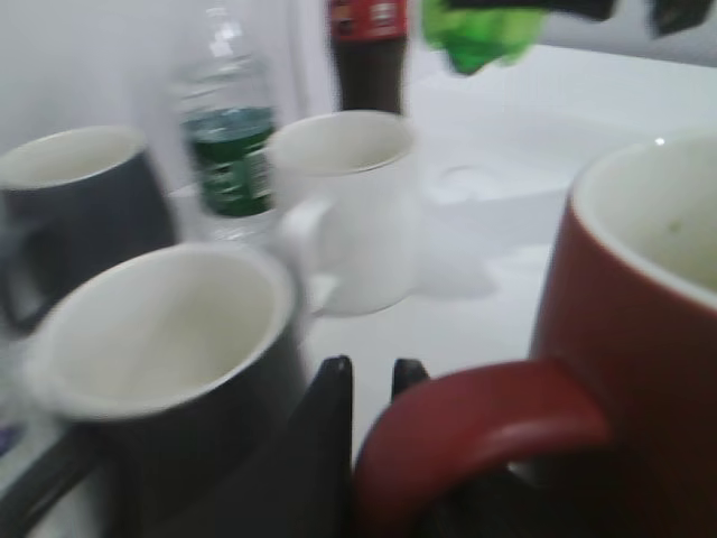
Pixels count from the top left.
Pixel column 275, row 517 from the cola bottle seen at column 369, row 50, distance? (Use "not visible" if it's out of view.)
approx. 355 mm
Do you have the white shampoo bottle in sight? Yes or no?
no
